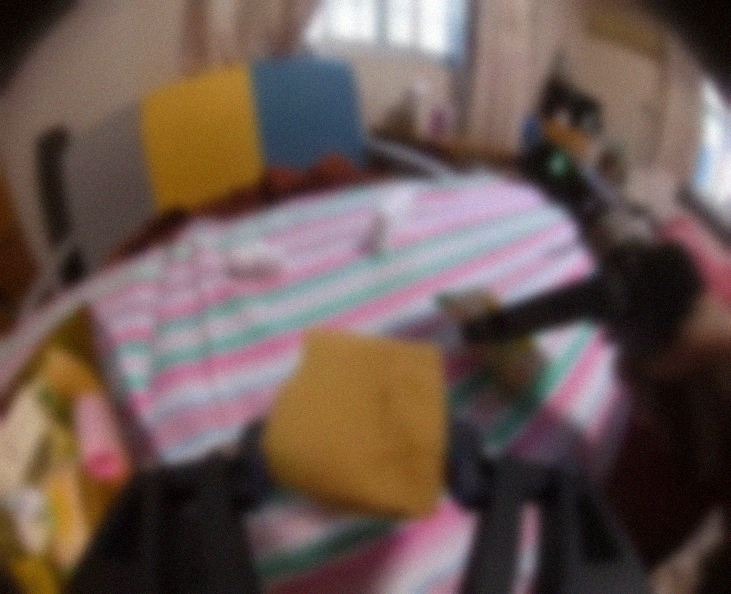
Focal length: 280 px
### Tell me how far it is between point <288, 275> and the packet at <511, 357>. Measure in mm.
233 millimeters

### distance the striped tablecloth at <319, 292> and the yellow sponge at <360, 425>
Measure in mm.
208 millimeters

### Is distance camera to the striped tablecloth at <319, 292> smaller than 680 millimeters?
Yes

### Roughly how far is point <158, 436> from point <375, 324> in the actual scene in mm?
207 millimeters

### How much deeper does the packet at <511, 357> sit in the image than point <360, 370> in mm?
89 millimeters

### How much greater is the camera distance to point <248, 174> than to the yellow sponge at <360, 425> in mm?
688 millimeters

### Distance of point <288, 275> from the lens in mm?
298 millimeters

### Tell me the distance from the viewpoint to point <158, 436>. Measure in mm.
159 millimeters

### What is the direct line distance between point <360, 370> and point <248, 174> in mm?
905 millimeters

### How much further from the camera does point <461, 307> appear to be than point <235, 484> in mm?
144 millimeters

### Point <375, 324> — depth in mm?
250 millimeters

